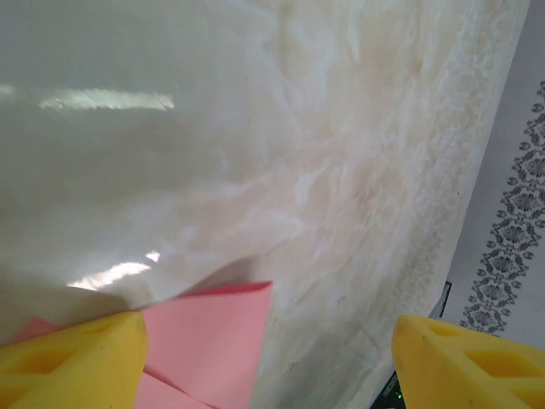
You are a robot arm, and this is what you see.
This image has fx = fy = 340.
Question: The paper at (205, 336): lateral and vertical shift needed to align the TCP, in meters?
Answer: 0.023 m left and 0.021 m down.

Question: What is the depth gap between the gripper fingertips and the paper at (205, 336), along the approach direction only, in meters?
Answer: ~0.017 m.

